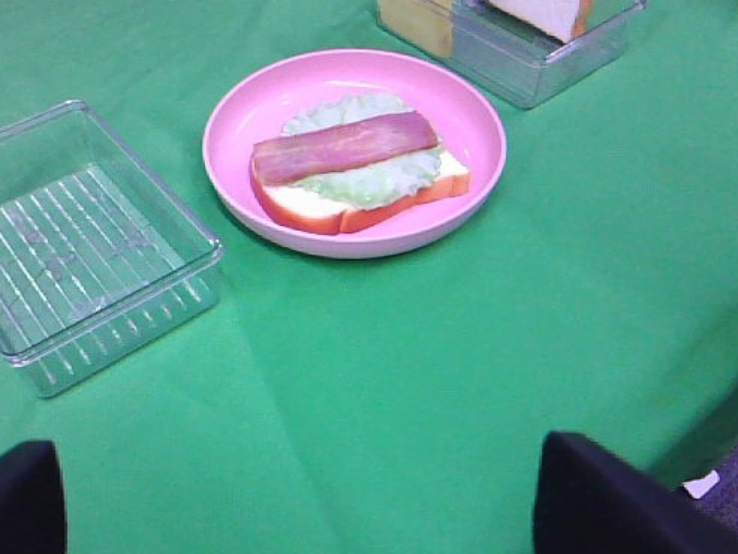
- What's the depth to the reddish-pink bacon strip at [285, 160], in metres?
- 0.508m
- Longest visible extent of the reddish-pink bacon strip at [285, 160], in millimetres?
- 128mm
